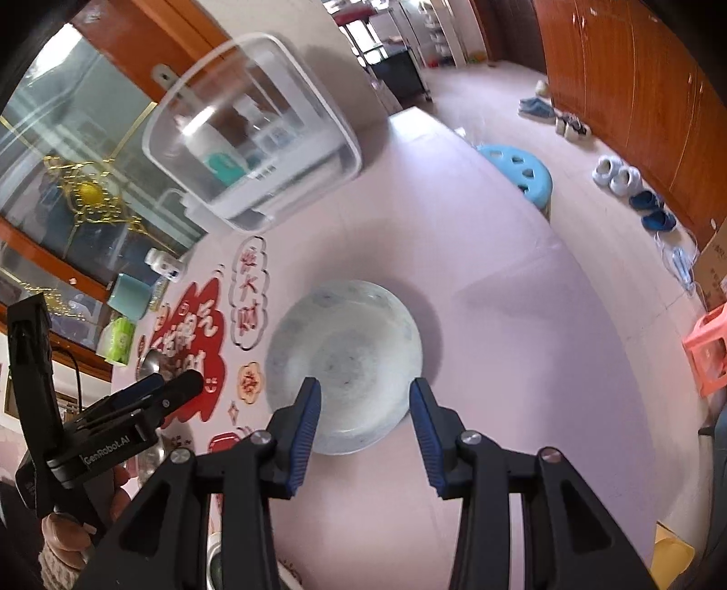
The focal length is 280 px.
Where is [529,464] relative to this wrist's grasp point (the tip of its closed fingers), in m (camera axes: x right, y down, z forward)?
(0.049, 0.010, -0.064)

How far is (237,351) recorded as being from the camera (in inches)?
14.78

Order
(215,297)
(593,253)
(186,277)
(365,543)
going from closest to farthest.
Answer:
(365,543) < (215,297) < (186,277) < (593,253)

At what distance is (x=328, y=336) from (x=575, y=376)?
10.05 inches

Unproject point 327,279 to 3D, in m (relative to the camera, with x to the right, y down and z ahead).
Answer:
(-0.047, -0.042, 0.349)

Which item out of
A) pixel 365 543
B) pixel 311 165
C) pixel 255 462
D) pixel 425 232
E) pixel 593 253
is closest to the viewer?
pixel 255 462

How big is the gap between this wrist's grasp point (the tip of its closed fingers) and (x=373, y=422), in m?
0.142

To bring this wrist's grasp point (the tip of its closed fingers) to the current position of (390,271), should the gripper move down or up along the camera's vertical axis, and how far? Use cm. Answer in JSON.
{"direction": "up", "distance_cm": 8.3}

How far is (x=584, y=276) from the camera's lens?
213mm

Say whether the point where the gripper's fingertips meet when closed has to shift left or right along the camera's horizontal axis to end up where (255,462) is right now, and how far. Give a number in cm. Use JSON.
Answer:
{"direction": "left", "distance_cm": 3.3}

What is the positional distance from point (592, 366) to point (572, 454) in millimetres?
81

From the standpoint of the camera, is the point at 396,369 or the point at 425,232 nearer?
the point at 396,369

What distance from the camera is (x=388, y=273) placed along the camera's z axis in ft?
1.030

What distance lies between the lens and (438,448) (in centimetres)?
7.6

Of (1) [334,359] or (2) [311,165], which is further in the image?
(2) [311,165]

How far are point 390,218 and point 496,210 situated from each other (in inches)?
5.32

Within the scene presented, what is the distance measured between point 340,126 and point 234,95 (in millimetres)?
166

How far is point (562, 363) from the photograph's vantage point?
0.650ft

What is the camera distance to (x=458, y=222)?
299mm

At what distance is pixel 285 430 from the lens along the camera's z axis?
8.5 centimetres

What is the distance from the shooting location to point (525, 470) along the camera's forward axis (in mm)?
63

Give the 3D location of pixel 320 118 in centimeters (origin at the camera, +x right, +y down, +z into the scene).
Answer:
(-6.1, -26.5, 30.8)

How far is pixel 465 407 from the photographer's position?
0.224 metres

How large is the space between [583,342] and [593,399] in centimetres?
5.3

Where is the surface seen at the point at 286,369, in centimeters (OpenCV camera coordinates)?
(-9.0, 6.6, 30.8)

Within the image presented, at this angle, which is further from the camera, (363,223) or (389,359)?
(363,223)

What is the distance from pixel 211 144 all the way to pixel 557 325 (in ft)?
1.626
